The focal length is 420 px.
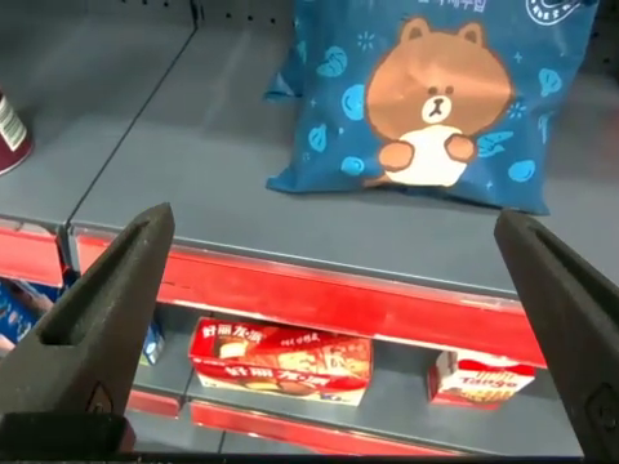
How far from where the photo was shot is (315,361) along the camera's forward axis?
1.805ft

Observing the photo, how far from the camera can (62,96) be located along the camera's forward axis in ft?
1.244

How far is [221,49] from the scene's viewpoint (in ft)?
1.419

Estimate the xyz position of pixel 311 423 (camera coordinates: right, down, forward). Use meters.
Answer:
(0.001, 0.278, 0.611)

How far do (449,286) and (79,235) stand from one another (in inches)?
10.00

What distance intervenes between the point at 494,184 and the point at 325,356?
1.143 ft

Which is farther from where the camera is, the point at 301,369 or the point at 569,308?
the point at 301,369

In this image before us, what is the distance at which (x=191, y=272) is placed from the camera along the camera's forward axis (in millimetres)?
285

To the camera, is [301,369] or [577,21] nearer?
[577,21]

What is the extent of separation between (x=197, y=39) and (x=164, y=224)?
1.302 ft

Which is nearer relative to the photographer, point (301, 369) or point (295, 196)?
point (295, 196)

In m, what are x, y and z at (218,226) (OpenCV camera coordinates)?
(-0.065, -0.004, 0.296)

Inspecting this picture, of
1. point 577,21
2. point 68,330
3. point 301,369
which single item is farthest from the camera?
point 301,369

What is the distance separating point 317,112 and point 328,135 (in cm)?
1.7

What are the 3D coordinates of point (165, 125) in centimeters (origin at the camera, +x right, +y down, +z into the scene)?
(-12.4, -9.2, 35.9)

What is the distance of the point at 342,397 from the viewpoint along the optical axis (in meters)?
0.603

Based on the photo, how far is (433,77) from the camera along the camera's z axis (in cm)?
23.8

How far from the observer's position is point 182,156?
1.108ft

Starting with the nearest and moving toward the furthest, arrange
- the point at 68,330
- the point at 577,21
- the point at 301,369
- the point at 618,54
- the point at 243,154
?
1. the point at 68,330
2. the point at 577,21
3. the point at 243,154
4. the point at 618,54
5. the point at 301,369

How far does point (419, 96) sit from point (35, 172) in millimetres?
289

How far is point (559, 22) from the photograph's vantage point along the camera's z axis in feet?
0.817

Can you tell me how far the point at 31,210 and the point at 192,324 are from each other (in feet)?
1.339

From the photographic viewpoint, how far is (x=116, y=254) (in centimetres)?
9.7
